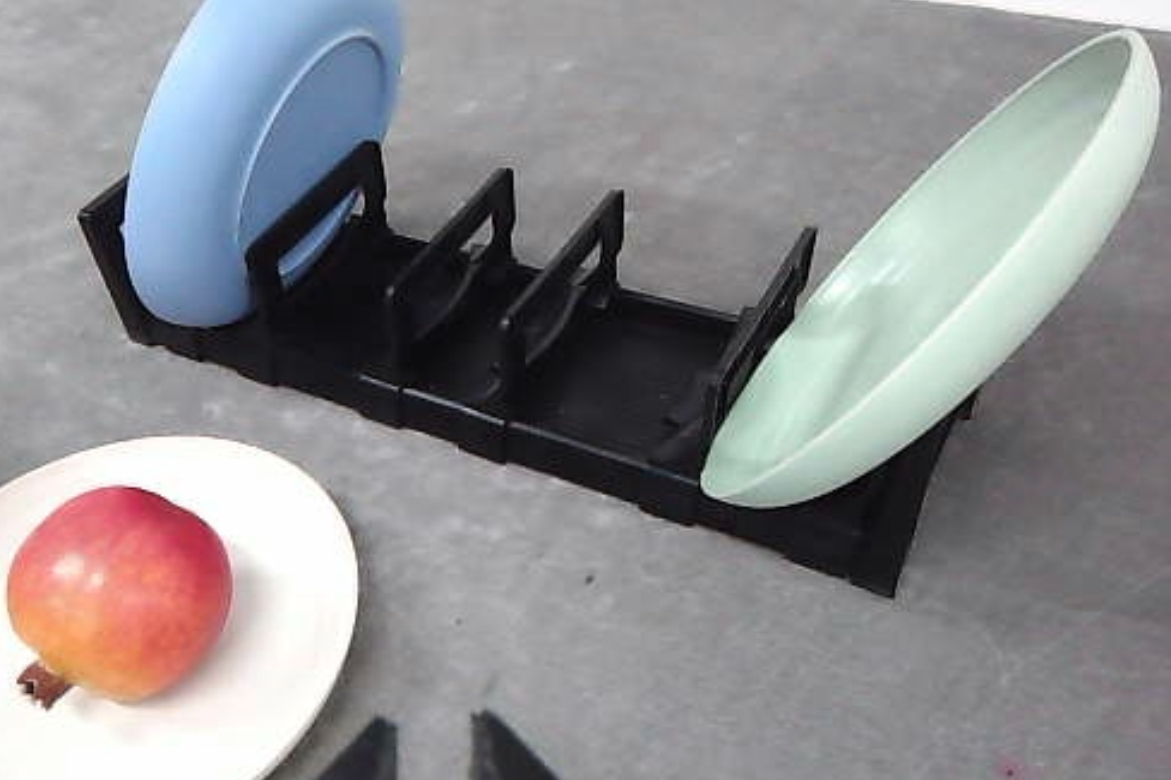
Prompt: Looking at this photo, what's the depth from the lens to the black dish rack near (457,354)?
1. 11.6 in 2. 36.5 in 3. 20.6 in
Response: 3

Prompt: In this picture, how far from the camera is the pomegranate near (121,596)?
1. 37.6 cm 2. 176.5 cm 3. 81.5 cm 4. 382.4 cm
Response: 1

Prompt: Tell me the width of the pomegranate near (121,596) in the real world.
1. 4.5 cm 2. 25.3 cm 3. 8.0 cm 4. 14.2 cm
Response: 3

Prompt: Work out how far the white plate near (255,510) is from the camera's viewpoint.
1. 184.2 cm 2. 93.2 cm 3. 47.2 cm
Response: 3

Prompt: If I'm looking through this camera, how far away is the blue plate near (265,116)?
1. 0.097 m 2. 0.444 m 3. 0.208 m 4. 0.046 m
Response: 2

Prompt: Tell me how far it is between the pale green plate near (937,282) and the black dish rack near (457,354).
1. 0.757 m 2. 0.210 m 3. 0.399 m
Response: 2

